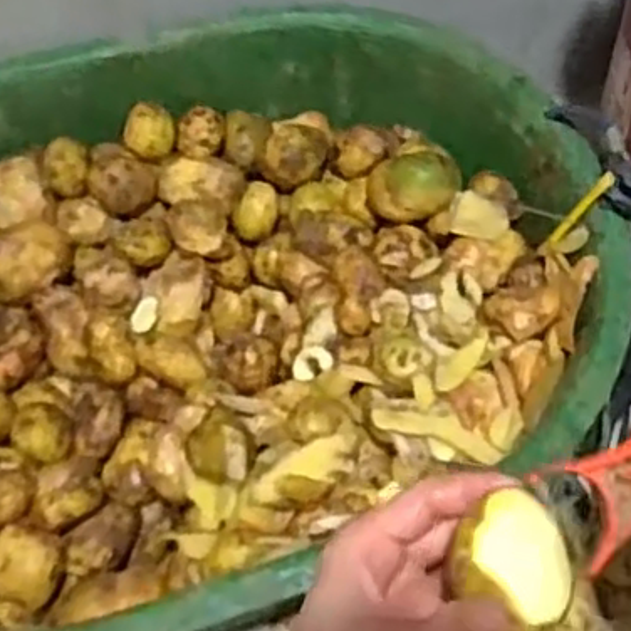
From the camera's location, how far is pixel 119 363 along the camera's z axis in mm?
885

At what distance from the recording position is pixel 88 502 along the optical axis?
83.0 centimetres

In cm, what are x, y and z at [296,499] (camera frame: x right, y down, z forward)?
(-1.2, 13.7, 75.6)

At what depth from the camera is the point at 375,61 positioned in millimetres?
933

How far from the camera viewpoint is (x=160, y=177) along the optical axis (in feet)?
3.04

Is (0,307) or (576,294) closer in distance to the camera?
(576,294)

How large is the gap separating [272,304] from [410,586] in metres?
0.53

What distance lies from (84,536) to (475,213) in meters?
0.43

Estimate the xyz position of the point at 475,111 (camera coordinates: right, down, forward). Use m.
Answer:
(0.158, -0.202, 0.923)

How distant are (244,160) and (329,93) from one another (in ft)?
0.37

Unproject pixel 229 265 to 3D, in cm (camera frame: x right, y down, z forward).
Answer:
(-8.0, -4.9, 93.5)

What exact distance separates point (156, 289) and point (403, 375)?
0.809ft

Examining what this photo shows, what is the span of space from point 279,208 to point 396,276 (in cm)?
14.9

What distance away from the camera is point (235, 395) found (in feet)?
2.75

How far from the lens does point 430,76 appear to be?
0.92m

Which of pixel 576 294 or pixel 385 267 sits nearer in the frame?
pixel 576 294

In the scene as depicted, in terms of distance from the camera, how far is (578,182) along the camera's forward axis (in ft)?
2.71

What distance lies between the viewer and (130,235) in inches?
34.77

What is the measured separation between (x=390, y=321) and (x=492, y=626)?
1.573ft

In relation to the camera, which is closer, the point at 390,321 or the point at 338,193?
the point at 390,321

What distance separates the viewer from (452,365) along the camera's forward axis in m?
0.79
